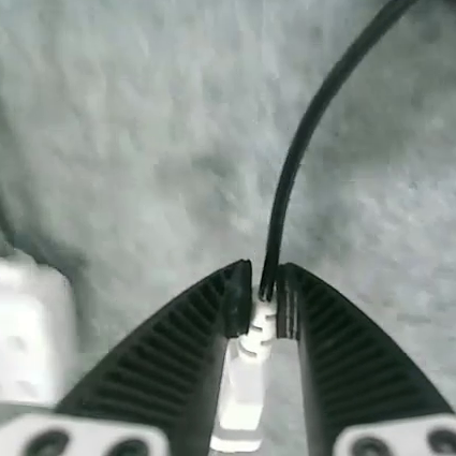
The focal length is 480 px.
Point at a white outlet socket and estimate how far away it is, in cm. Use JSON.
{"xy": [8, 329], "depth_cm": 14.9}
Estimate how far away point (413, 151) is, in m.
0.143
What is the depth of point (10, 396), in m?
0.164
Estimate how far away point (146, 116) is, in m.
0.139
